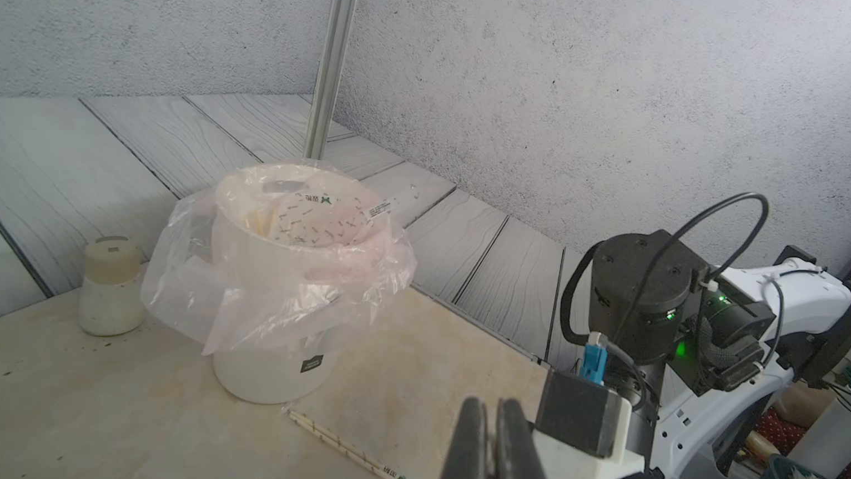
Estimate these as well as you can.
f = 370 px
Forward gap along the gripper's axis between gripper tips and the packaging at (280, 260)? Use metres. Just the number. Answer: 0.246
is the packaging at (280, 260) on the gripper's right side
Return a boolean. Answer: false
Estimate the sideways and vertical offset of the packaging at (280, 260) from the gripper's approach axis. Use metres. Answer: 0.201 left and 0.133 down
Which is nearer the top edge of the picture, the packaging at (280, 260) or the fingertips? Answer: the packaging at (280, 260)
